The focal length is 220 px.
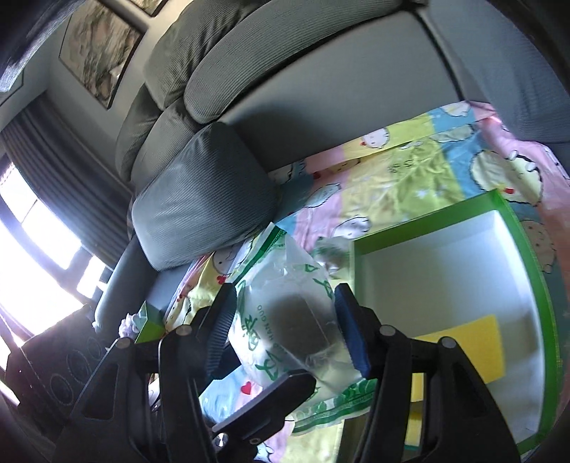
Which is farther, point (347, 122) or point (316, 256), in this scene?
point (347, 122)

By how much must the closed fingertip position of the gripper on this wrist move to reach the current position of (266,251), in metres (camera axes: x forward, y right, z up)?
(0.003, -0.013, 0.026)

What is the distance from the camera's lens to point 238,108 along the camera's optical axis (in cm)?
58.4

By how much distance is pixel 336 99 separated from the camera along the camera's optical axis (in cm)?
47.1

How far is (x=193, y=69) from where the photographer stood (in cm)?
51.6

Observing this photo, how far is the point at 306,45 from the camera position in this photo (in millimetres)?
383

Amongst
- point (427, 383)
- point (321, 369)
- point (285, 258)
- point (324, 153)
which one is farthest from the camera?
point (324, 153)

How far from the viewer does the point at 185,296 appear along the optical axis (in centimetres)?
61.2

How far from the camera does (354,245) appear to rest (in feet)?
0.845

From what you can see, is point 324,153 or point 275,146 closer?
point 324,153

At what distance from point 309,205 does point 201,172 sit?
30.2 cm

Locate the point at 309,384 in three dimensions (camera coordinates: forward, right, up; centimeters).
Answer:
(7.8, 1.0, -6.5)

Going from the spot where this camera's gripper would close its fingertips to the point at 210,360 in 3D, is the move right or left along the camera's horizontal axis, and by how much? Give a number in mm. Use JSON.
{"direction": "left", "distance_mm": 32}

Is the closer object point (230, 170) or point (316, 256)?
point (316, 256)

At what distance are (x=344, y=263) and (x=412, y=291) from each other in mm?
102

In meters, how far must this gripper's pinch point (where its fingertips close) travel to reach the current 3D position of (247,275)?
0.027

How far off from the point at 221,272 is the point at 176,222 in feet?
0.740

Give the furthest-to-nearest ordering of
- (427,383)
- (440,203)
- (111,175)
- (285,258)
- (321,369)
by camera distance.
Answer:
(111,175) > (440,203) > (285,258) > (321,369) > (427,383)

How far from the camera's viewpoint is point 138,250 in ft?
3.446

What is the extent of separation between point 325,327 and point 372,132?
512mm

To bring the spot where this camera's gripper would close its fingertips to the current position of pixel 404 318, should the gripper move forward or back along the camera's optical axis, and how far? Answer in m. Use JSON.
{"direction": "forward", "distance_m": 0.092}

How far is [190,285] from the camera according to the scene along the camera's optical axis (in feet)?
2.081

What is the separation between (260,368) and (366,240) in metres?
0.202

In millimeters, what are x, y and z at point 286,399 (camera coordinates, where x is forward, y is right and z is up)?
(75, 0, -71)

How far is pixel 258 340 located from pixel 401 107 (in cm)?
55.7

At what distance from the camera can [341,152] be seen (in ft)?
1.749

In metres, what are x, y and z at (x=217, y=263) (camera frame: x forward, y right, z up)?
(0.638, -0.209, -0.090)
